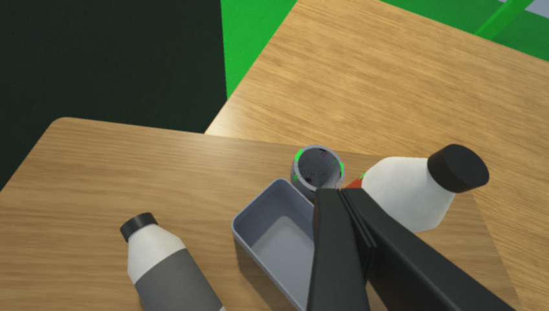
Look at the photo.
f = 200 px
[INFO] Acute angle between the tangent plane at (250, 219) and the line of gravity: 90°
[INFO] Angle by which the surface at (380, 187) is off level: 59°
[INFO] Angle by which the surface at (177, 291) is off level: 12°
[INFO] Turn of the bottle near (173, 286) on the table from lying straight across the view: 49°
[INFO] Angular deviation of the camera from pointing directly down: 30°
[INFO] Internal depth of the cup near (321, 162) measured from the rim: 4.8 cm
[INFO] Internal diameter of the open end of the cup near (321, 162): 5.5 cm
